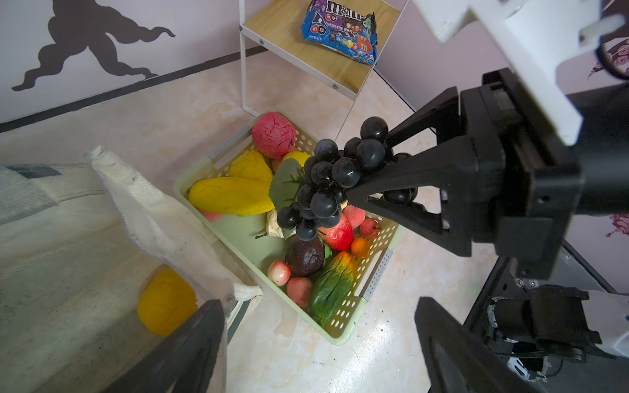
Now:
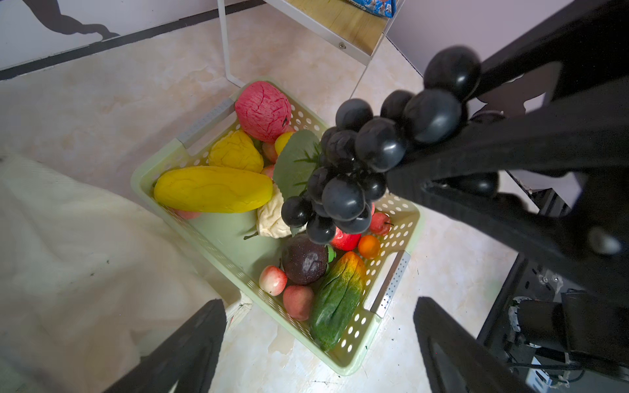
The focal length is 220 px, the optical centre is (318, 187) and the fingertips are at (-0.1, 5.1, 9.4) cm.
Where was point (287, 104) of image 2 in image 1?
[292, 129]
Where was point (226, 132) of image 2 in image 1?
[243, 151]
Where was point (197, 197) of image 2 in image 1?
[222, 200]
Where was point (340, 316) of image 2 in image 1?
[334, 298]
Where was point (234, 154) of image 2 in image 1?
[250, 168]
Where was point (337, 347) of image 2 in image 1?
[331, 324]
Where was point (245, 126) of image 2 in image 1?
[258, 147]
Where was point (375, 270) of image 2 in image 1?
[364, 266]
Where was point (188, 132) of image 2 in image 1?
[215, 151]
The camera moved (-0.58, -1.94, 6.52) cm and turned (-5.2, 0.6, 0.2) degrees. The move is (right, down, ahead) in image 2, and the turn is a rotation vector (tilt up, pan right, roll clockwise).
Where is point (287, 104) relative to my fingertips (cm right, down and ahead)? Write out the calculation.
Match in image 1: (292, 129)
Lens distortion: small
Without the rotation = (292, 129) rotated by (5.2, -0.6, -0.2) degrees = (289, 107)
Disparity in y = 107 − 104 = 3 px, too small to triangulate
Depth ≈ 28.1 cm
Right of the camera ≈ -4.0 cm
Down from the camera ≈ -9.9 cm
From the fingertips = (right, down, depth) − fingertips = (-4.0, -9.9, 28.1) − (-0.1, 5.1, 9.4) = (-3.9, -15.0, 18.7) cm
Between the fingers? no
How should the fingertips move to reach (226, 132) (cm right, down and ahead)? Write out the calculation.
Match in image 1: (243, 151)
Lens distortion: small
Without the rotation = (243, 151) rotated by (5.2, -0.6, -0.2) degrees = (239, 130)
Disparity in x = 239 − 226 = 13 px
Pixels from centre = 239 − 318 = -79 px
Depth = (focal length × move right − pixels from centre × move ahead) / disparity = (220 × (-0.58) − (-79) × 6.52) / 13 = (-127.6 − (-515.08)) / 13 = 387.48 / 13 = 29.8 cm
Right of the camera ≈ -12.4 cm
Down from the camera ≈ -6.9 cm
From the fingertips = (right, down, depth) − fingertips = (-12.4, -6.9, 29.8) − (-0.1, 5.1, 9.4) = (-12.3, -12.0, 20.4) cm
Between the fingers? no
